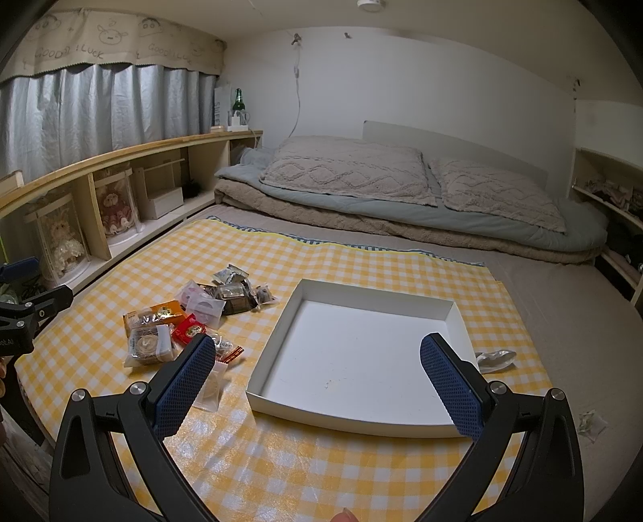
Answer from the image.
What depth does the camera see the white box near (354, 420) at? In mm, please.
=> around 224 mm
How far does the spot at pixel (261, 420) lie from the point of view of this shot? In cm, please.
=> around 25 cm
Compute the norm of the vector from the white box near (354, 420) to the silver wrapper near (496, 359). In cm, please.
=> around 28 cm
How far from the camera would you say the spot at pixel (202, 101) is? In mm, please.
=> around 1050 mm
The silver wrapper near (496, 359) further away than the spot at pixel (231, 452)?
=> yes
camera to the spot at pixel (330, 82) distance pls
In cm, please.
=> around 97 cm
